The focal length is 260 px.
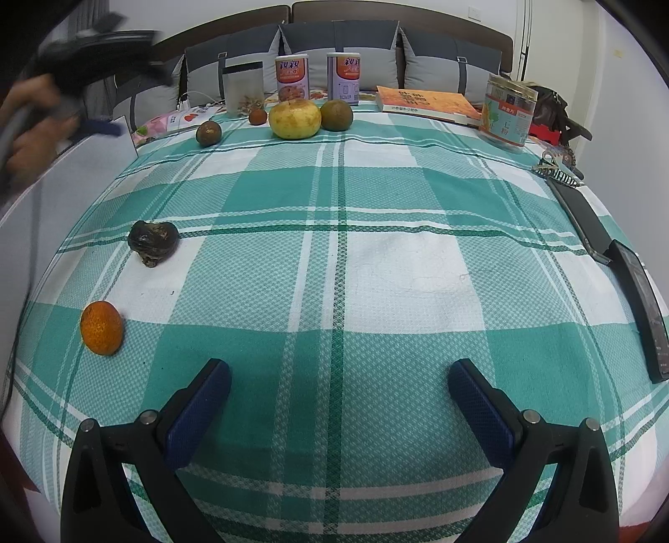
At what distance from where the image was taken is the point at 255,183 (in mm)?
215

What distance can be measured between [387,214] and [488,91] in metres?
0.355

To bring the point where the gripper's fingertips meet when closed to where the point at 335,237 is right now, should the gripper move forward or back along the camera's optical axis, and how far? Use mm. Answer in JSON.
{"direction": "forward", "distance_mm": 36}

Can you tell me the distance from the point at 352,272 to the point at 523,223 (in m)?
0.169

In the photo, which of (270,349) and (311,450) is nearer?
(311,450)

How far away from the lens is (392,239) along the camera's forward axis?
16.4 centimetres

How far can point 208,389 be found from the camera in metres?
0.083

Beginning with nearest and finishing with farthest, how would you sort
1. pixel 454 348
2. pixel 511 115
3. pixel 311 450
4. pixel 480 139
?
pixel 311 450, pixel 454 348, pixel 511 115, pixel 480 139

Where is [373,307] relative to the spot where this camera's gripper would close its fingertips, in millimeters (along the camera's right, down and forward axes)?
(17, -26, 2)

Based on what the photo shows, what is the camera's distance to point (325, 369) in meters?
0.111

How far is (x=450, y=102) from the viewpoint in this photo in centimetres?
39.8

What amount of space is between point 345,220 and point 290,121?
18.5 centimetres

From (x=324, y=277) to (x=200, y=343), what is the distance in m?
0.077

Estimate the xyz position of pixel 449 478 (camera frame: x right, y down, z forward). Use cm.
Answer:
(4.6, 7.9, 7.7)

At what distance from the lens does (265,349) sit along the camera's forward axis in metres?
0.116

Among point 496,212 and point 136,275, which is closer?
point 136,275

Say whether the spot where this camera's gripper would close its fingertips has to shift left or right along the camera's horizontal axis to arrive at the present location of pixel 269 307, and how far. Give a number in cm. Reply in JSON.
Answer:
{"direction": "left", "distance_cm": 3.7}

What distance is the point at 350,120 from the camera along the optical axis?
30.1cm

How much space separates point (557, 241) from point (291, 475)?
263 mm

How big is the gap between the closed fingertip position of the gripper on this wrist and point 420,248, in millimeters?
85

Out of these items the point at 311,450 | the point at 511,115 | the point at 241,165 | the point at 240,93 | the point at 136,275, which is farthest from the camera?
the point at 240,93

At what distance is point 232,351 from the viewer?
11.5cm

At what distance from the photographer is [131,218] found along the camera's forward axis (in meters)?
0.195

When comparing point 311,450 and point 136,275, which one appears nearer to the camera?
point 311,450

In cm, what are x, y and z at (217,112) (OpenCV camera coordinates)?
(-28.4, -40.8, 45.2)

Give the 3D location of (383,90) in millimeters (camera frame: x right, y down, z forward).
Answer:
(94, -415, 422)

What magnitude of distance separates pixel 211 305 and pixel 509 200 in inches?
10.52
